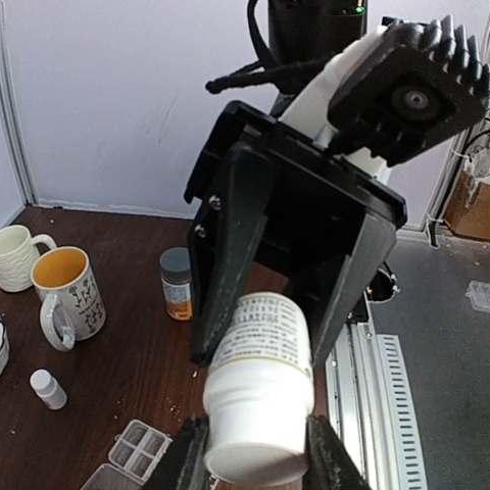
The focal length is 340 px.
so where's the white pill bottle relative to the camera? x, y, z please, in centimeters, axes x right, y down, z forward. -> 0.1, 3.7, 8.3
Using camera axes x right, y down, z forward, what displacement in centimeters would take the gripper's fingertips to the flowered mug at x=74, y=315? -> -24.8, 3.1, 33.5
